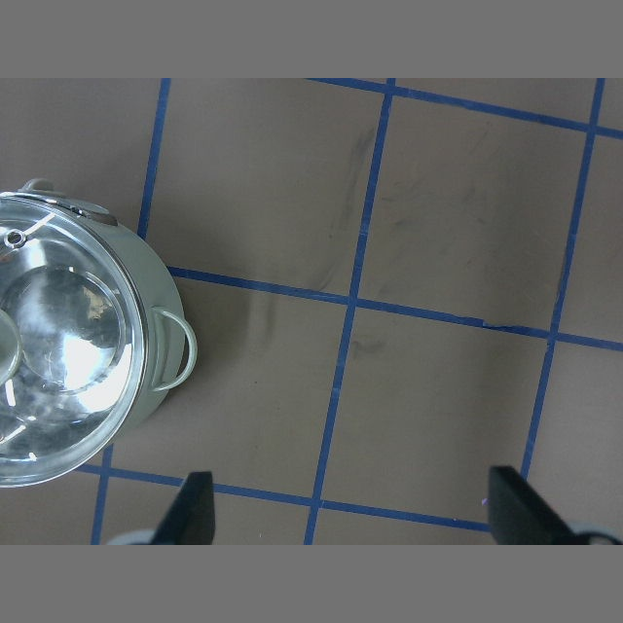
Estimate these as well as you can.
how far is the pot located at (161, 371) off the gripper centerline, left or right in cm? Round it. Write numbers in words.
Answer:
left fifteen centimetres
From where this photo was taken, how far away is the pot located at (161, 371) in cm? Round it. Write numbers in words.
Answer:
forty centimetres
